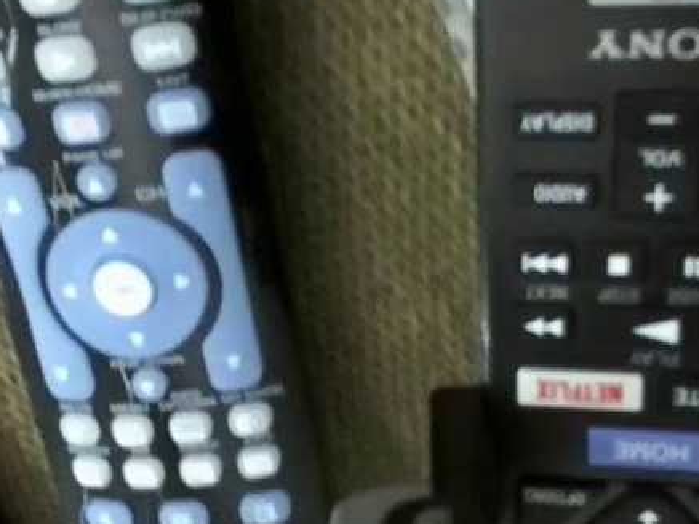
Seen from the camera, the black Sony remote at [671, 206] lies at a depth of 140 millimeters.
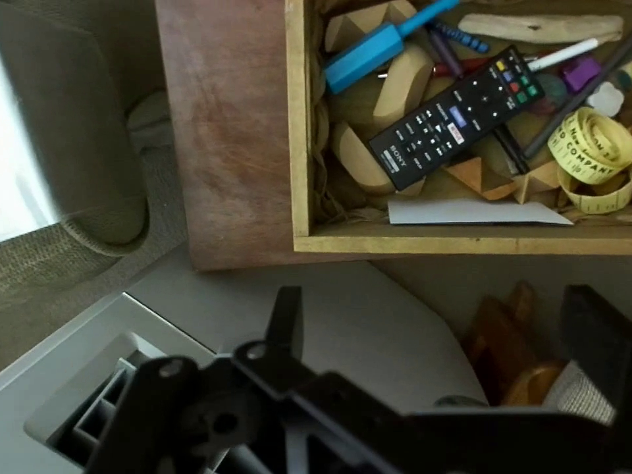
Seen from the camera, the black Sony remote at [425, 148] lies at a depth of 369 millimeters.
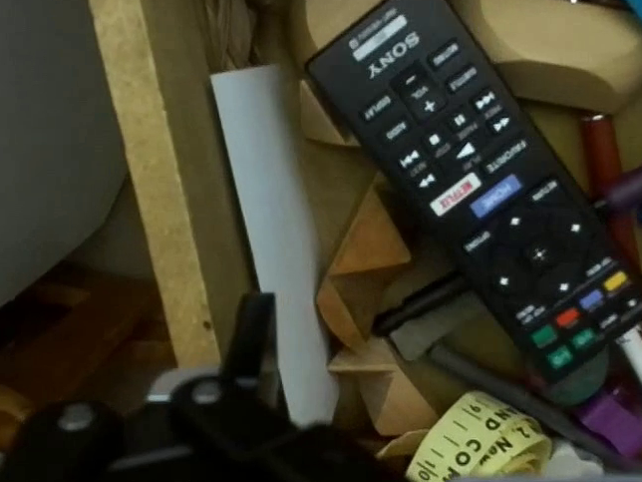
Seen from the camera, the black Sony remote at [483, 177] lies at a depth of 212 millimeters.
